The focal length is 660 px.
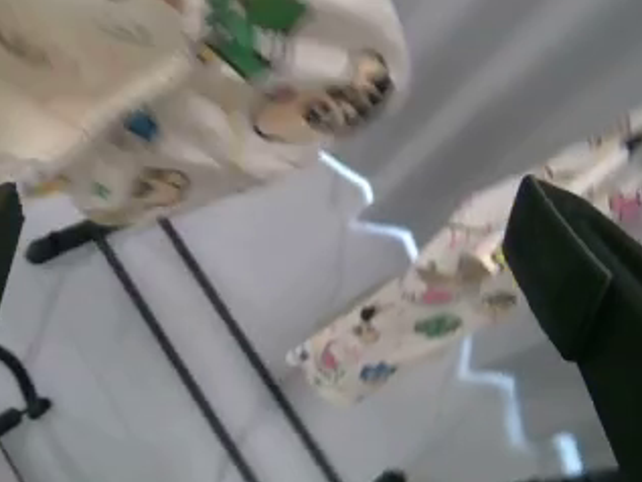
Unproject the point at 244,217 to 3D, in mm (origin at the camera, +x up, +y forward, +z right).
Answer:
(51, 1369, -166)

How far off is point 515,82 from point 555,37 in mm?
105

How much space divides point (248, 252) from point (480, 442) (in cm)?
62.3

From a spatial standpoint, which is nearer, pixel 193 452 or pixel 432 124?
pixel 193 452

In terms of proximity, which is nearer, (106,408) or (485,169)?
(106,408)

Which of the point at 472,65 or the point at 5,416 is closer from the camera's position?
the point at 5,416

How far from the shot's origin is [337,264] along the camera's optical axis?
1444mm

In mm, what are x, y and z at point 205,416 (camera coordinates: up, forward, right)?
(-305, 1141, -205)

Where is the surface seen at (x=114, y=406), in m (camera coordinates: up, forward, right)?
(-0.276, 1.067, -0.347)

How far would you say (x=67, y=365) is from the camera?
1057 millimetres

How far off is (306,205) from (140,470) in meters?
0.676

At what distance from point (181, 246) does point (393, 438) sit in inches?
21.96

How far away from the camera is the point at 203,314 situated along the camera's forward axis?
48.06 inches

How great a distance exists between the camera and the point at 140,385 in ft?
3.625

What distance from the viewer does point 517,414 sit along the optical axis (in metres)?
1.513

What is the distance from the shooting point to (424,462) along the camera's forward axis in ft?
4.382

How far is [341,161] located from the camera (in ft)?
5.156

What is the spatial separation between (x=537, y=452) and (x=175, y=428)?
81.7 cm

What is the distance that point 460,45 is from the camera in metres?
1.274

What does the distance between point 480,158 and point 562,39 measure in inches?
10.80

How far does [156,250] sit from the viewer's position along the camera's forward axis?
48.43 inches
